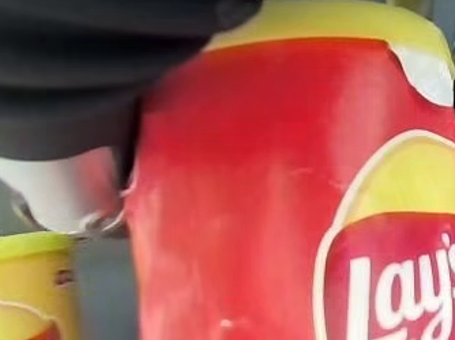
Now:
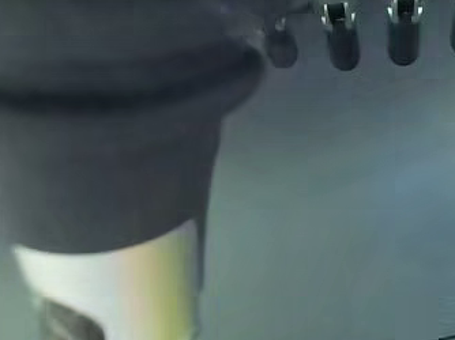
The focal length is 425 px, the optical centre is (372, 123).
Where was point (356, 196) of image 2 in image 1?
hidden
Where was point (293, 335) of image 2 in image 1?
hidden
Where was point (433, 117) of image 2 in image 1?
out of view
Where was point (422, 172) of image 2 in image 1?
out of view
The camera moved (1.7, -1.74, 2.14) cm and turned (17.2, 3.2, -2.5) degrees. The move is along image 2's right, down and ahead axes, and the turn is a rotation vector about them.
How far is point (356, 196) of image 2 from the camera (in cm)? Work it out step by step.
Match in image 1: hidden, so can't triangulate
Depth by eye ≈ 31.2 cm
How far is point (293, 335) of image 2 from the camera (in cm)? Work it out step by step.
Match in image 1: hidden, so can't triangulate
Depth by eye ≈ 28.6 cm
